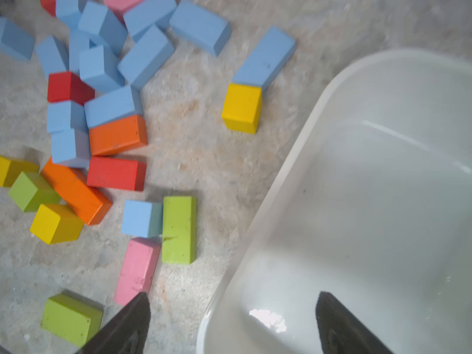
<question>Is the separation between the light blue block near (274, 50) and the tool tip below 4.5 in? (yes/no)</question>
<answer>No.</answer>
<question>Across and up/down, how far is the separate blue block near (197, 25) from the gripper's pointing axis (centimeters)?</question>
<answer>4.1 left, then 13.8 up</answer>
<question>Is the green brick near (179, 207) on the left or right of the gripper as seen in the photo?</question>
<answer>left</answer>
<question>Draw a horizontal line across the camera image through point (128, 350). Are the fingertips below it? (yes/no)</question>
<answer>No.</answer>
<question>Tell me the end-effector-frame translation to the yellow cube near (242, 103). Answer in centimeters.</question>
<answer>0.7 right, then 7.1 up, then 13.0 forward</answer>
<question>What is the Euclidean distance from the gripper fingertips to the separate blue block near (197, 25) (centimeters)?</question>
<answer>24.7</answer>
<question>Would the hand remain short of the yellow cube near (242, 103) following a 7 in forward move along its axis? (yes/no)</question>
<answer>No.</answer>
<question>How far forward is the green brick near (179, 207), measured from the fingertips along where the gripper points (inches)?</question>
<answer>4.1</answer>
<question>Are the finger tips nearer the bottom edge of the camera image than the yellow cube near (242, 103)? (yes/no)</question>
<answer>Yes.</answer>
